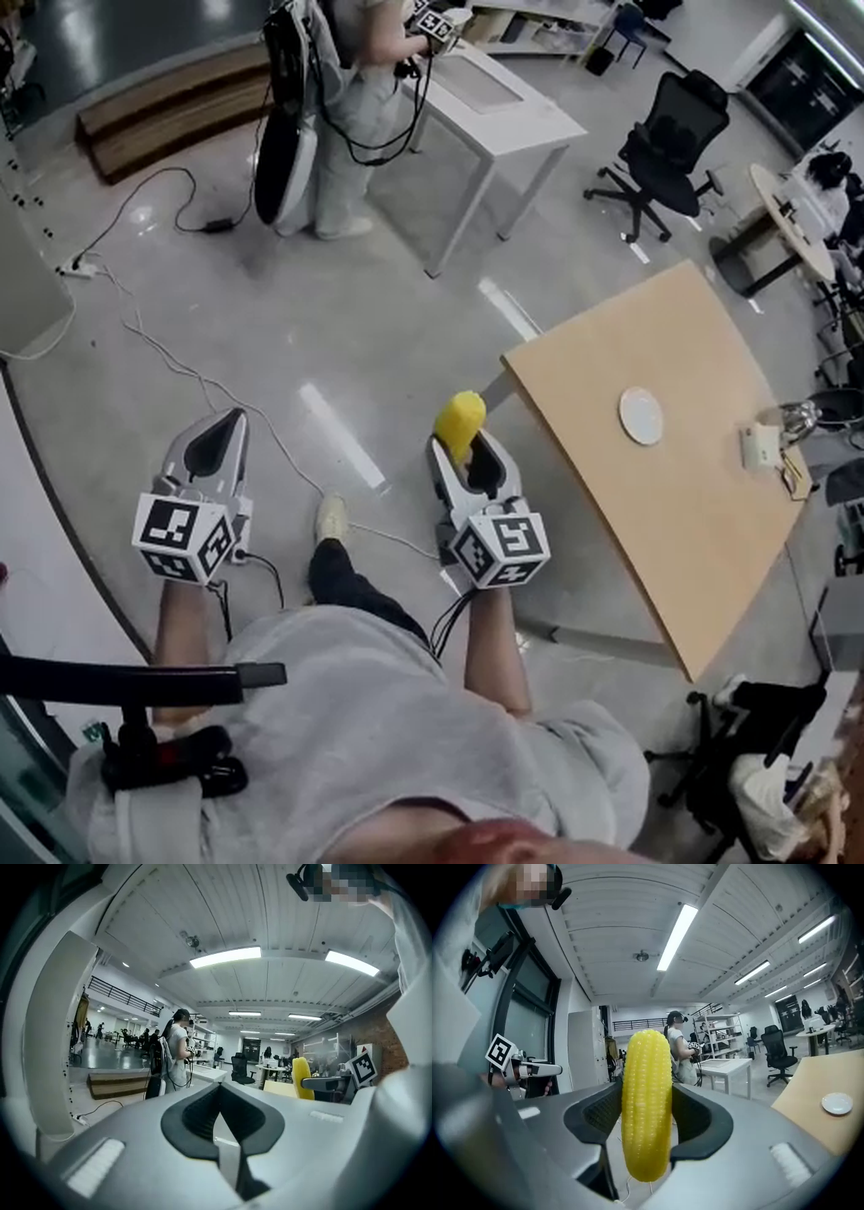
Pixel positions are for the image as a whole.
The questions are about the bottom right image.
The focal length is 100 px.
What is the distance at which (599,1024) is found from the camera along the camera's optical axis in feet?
6.15

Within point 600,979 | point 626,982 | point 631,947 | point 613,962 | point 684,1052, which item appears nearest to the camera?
point 684,1052

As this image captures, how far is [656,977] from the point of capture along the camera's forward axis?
248.5 centimetres

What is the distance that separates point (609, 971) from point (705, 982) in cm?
286.1

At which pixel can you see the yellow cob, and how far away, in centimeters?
[646, 1101], 7.7 centimeters

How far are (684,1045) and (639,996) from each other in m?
2.50

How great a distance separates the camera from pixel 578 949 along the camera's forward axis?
128.4 cm

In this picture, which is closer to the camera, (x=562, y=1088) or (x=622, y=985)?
(x=562, y=1088)

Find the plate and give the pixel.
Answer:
(836, 1103)

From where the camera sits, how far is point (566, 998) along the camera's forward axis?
144.8cm

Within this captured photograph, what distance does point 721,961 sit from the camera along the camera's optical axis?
1.94m

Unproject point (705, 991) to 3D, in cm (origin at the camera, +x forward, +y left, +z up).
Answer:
(331.3, -209.3, 147.4)

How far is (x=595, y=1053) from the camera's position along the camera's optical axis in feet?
4.63

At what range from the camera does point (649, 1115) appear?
0.08m

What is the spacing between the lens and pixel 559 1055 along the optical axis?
126.2cm

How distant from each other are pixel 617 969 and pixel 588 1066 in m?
2.02

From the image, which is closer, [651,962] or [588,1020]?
[588,1020]

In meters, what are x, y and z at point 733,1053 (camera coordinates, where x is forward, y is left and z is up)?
(2.981, -3.050, -0.732)

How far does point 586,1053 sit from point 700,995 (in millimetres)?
4035
